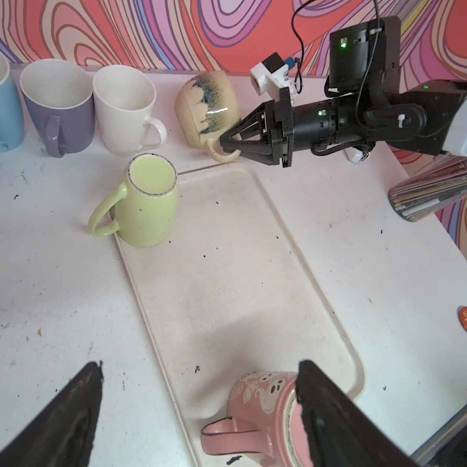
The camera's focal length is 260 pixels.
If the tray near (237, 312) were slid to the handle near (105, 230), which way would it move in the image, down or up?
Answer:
Up
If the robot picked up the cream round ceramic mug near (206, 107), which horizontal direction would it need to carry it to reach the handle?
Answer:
Left
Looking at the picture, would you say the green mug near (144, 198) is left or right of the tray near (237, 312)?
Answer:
Left
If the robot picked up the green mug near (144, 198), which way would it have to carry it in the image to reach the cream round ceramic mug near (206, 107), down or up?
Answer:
Up
